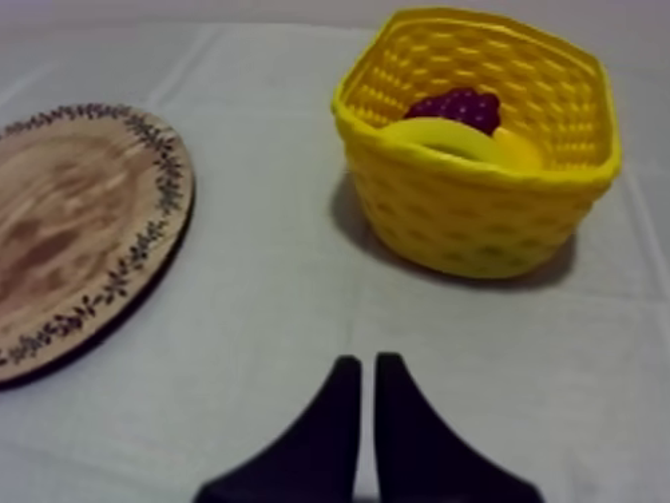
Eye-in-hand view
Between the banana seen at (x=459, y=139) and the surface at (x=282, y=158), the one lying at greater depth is the surface at (x=282, y=158).
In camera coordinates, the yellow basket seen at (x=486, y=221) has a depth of 0.283 metres.
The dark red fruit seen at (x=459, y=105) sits 0.408 metres from the camera.
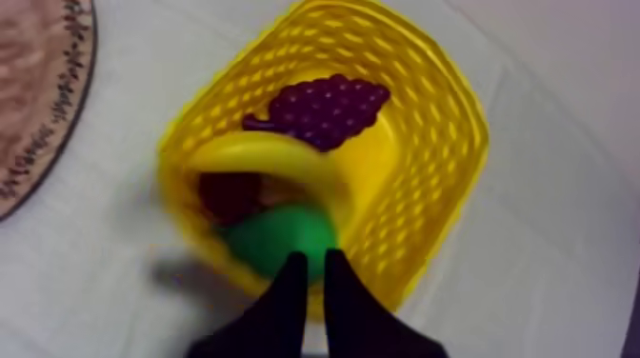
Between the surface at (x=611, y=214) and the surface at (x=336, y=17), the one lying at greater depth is the surface at (x=611, y=214).
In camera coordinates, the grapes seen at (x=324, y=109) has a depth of 0.289 metres.
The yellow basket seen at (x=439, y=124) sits 0.298 metres from the camera.
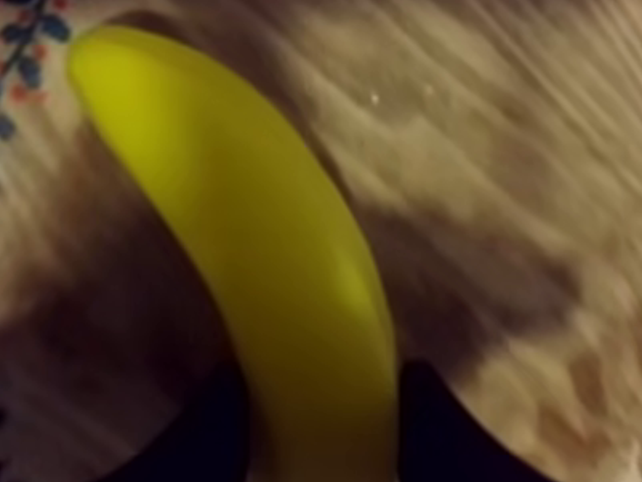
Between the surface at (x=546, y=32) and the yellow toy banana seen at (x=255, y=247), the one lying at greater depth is the surface at (x=546, y=32).
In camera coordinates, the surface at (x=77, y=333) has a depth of 0.137 metres.
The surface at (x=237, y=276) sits 0.114 metres from the camera.
